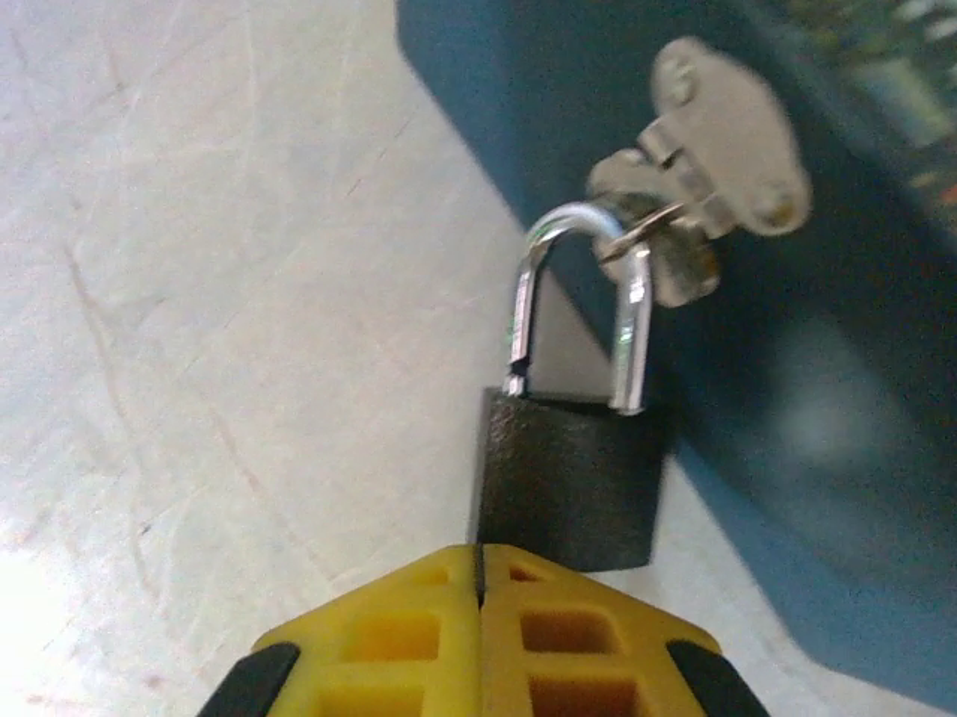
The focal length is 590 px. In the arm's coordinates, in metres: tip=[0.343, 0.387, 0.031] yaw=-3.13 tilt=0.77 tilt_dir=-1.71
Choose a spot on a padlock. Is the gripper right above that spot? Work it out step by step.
Padlock: at (567, 481)
Going straight down, the gripper lands at: (468, 576)
Offset right in the image ≈ 0.014 m
Offset up in the image ≈ 0.015 m
Image right, in the arm's axes = (cos(yaw), sin(yaw)) = (cos(-3.13), sin(-3.13)) = (-1.000, -0.012)
Image up, in the arm's axes = (-sin(yaw), cos(yaw)) = (0.012, -1.000)
Move = offset right × image right + offset up × image up = 0.014 × (-1.000, -0.012) + 0.015 × (0.012, -1.000) = (-0.014, -0.015) m
Goal = tip + move = (0.343, 0.387) + (-0.014, -0.015) = (0.329, 0.372) m
Length of the move = √((-0.014)² + (-0.015)²) = 0.021 m
Lined up (within 0.02 m)? 0.021 ≥ 0.02, so no
